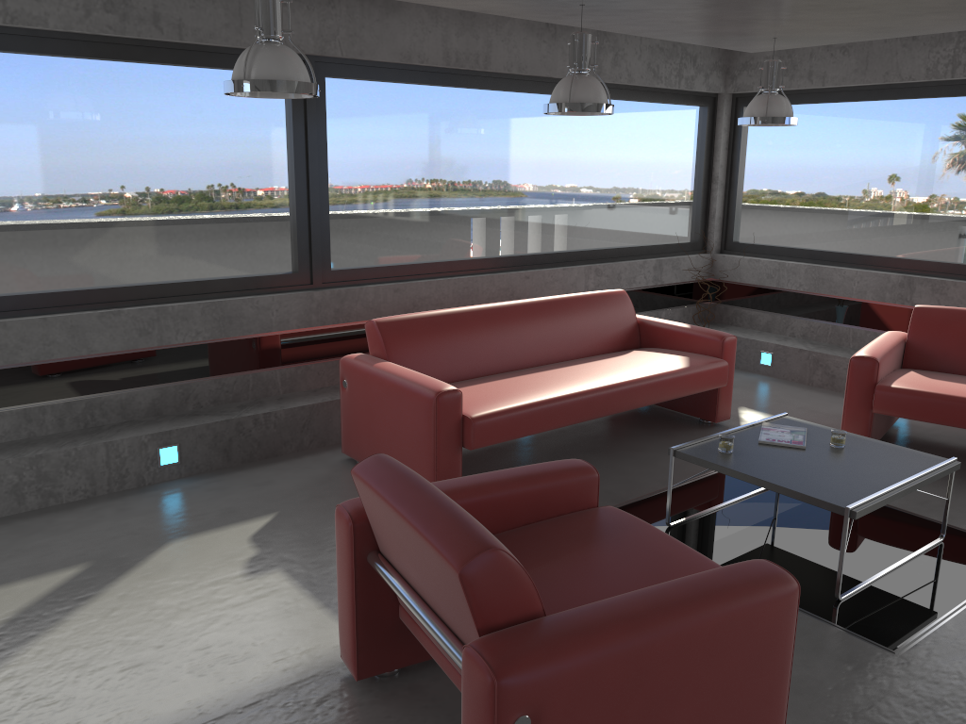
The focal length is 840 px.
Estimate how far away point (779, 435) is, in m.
4.41
